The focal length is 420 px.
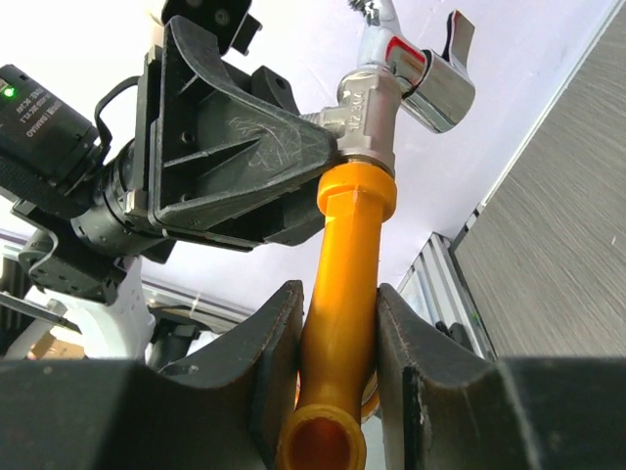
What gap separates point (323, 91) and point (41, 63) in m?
0.379

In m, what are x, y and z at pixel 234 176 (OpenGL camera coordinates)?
(-0.030, 0.023, -0.169)

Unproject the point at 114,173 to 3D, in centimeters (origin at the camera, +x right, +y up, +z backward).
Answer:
(-10.9, 3.4, -24.2)

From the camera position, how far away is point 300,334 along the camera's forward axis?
0.396 ft

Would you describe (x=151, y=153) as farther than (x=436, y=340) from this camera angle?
Yes

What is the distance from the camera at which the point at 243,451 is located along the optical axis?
64 mm

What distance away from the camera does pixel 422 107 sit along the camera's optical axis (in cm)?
19.3

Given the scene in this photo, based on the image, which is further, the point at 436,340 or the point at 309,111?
the point at 309,111

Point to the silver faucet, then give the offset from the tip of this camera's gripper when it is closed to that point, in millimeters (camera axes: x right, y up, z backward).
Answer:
(395, 88), offset (25, 78, -18)

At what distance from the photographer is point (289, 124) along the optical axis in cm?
15.6

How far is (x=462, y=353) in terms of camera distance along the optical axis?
0.082 m

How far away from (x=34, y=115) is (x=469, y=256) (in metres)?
0.502

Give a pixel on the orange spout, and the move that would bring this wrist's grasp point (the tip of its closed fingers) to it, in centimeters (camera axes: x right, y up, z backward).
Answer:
[352,254], offset (0.4, 1.4, 2.1)

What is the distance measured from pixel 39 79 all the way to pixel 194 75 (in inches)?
21.05

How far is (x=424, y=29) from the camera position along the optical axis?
1.803ft

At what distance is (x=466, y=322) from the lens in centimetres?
51.0

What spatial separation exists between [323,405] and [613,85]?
476mm

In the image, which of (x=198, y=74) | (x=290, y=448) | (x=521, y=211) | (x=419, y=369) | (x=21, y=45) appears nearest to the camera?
(x=419, y=369)

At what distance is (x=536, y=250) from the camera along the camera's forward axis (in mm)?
435
